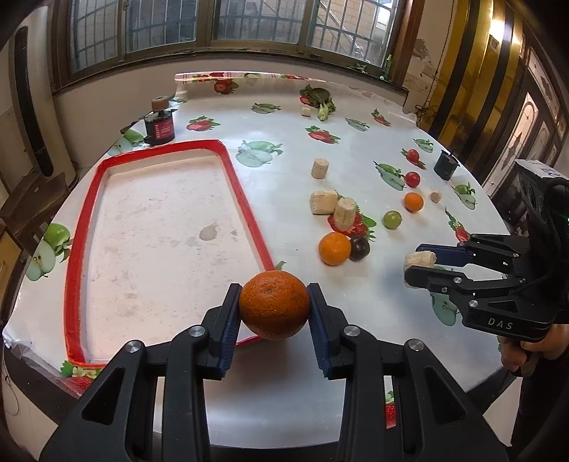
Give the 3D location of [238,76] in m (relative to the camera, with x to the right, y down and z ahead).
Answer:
(-0.097, -0.430, 0.485)

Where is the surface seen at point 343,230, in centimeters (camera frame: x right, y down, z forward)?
(8.8, -0.3, 26.7)

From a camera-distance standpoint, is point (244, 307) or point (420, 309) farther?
point (420, 309)

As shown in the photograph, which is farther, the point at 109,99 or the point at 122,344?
the point at 109,99

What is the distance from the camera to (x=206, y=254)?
0.723 feet

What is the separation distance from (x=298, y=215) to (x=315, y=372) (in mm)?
186

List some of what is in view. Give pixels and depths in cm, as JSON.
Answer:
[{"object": "black cup", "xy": [445, 165], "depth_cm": 42.2}, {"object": "red-rimmed tray", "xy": [246, 211], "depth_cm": 23.6}]

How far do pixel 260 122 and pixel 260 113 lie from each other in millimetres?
61

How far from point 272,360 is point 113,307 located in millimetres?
158

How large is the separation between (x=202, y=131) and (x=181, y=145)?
0.403 ft

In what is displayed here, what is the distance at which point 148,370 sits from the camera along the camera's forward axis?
0.202 ft

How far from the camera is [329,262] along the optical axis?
0.730ft

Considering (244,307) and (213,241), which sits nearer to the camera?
(244,307)

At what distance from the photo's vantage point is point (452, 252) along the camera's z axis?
6.05 inches

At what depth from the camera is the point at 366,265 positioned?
0.785 ft

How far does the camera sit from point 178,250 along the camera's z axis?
0.22 metres

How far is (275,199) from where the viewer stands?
0.954 ft

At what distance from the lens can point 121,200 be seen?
0.820 feet
